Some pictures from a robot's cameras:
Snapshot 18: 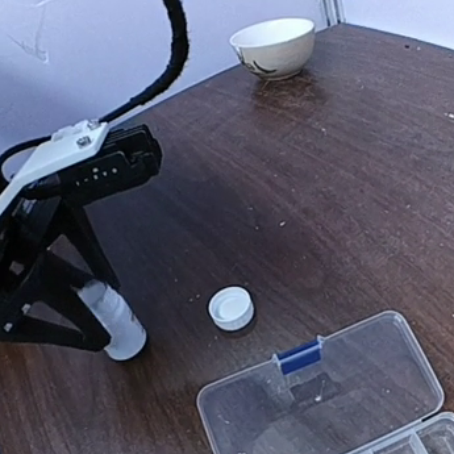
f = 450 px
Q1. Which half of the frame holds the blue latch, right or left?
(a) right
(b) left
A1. a

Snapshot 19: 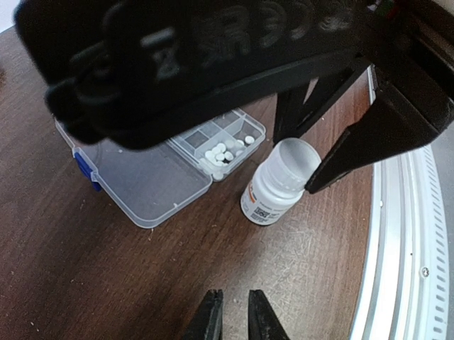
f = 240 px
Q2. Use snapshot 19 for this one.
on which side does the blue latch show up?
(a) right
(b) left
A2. b

